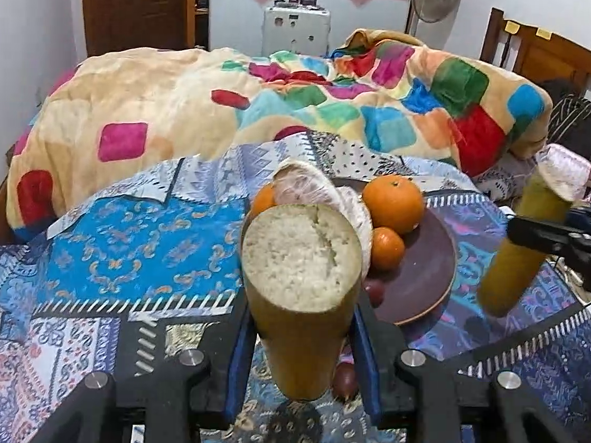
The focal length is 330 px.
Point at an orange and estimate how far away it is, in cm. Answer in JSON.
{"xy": [395, 204], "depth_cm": 28.8}
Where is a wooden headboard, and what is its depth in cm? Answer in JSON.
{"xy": [544, 53], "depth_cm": 105.7}
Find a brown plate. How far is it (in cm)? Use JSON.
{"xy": [418, 284], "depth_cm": 26.0}
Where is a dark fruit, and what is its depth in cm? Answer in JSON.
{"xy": [345, 385], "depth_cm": 18.9}
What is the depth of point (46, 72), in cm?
147.0
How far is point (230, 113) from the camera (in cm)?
57.4
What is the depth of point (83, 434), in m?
0.045
